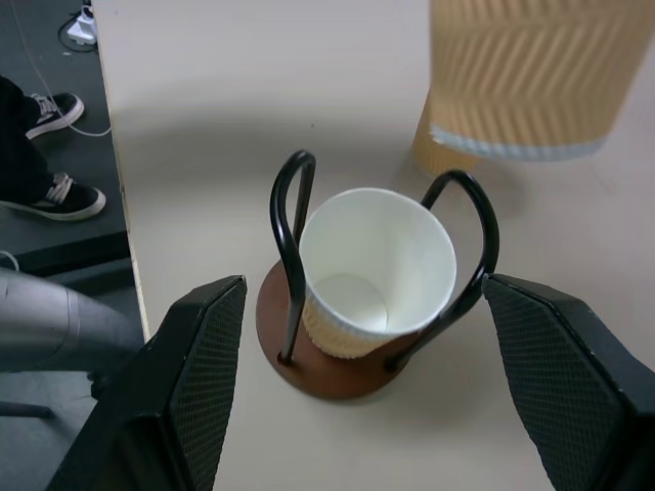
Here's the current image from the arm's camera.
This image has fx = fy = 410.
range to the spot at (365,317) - 259 mm.
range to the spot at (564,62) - 138 mm.
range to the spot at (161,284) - 266 mm.
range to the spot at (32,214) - 1131 mm.
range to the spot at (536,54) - 140 mm.
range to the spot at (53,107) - 1245 mm.
